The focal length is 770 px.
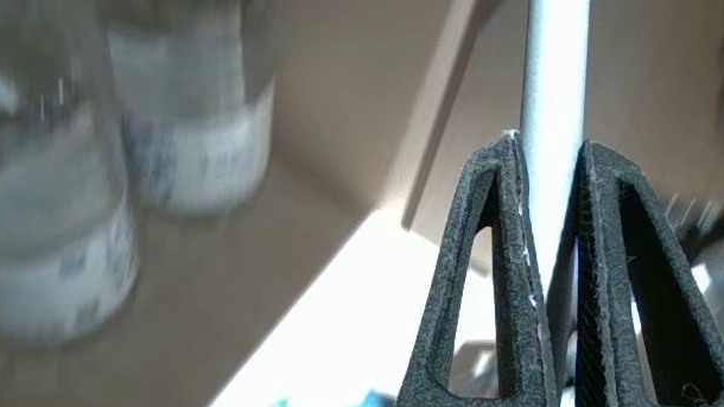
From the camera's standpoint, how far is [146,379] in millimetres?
336

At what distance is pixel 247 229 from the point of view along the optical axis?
1.257 ft

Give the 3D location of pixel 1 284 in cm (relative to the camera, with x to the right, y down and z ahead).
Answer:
(-11.9, 2.7, 28.1)

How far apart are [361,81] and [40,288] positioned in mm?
152

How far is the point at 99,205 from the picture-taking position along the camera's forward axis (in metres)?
0.277

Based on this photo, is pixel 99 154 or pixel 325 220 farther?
pixel 325 220

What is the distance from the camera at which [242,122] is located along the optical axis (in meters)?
0.331

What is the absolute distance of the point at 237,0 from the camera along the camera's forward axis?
284mm

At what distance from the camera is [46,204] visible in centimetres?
26.0

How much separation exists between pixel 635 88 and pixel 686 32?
0.881 ft

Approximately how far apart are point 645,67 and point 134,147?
151.2 cm

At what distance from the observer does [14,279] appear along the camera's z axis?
0.915ft

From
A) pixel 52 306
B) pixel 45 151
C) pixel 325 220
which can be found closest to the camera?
pixel 45 151

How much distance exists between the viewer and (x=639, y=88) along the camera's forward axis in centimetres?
159.6

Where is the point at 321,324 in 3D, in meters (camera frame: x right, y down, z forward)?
(-0.017, 0.055, 0.359)

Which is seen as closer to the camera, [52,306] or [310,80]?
[52,306]

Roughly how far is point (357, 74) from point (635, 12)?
5.198 ft

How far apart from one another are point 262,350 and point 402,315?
0.215 ft

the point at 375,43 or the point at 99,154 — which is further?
the point at 375,43

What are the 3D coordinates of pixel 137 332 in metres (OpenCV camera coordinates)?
(-0.093, 0.055, 0.347)

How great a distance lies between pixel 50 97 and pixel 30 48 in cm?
1.5

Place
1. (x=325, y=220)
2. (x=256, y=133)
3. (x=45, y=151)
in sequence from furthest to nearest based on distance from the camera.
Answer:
(x=325, y=220) > (x=256, y=133) > (x=45, y=151)

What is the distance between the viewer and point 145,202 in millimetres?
376
